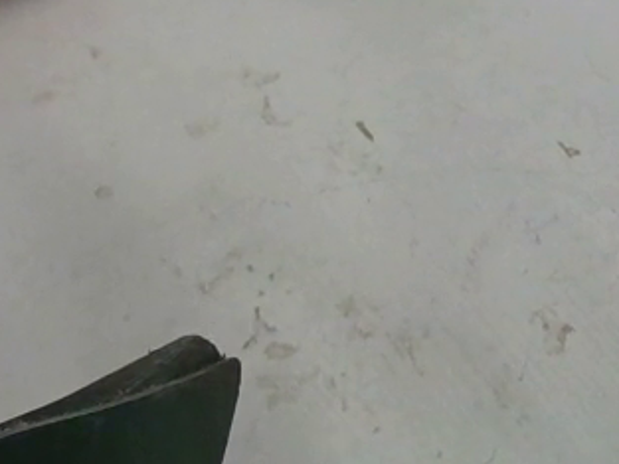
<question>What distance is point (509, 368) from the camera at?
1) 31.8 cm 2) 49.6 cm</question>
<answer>1</answer>
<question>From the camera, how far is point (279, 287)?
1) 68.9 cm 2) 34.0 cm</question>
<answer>2</answer>
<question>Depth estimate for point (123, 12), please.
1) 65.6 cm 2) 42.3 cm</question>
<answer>2</answer>
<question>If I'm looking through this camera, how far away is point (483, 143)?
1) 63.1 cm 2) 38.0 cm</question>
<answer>2</answer>
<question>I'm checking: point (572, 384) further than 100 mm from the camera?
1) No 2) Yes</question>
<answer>2</answer>
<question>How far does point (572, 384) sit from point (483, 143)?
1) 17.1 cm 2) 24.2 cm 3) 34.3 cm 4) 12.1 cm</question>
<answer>4</answer>
